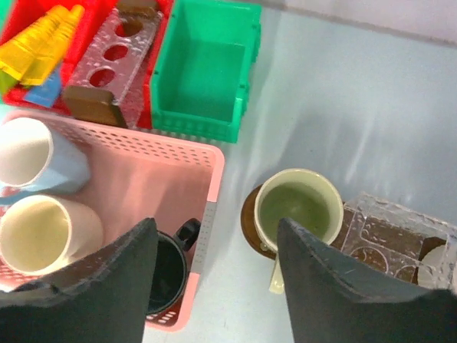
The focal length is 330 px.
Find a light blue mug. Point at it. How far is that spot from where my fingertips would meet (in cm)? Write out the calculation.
Where the fingertips would meet: at (216, 223), depth ≈ 14.9 cm
Light blue mug: at (41, 174), depth ≈ 36.9 cm
Ahead = object depth - fingertip depth = 36.9 - 14.9 = 22.0 cm
Right of the fingertips ≈ -19.7 cm
Down from the fingertips ≈ -3.0 cm
Total distance = √(ahead² + right² + down²) = √(22.0² + (-19.7)² + (-3.0)²) = 29.7 cm
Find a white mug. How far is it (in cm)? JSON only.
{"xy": [50, 232], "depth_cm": 44.9}
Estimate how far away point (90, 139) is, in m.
0.458
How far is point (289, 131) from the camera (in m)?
0.470
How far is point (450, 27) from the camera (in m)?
0.473
